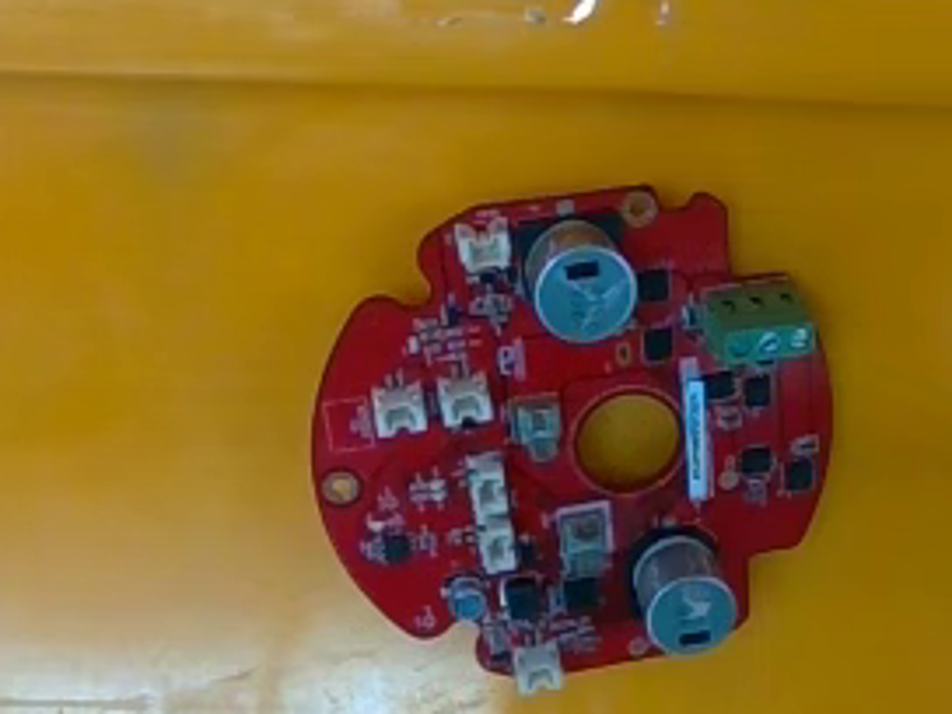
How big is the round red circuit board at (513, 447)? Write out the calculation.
True size ≈ 9.0 cm
Opposite edges: (321, 497), (823, 368)
Size in the image = √((823 - 321)² + (497 - 368)²) = 518 px
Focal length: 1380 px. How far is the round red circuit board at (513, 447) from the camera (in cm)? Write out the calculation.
Depth = focal length × true size / size in the image = 1380 × 9.0 / 518 = 24.0 cm
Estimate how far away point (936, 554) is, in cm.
26.4
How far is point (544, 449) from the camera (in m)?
0.240
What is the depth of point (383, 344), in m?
0.229
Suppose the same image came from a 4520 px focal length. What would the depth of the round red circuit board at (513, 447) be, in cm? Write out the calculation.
Depth = focal length × true size / size in the image = 4520 × 9.0 / 518 = 78.5 cm
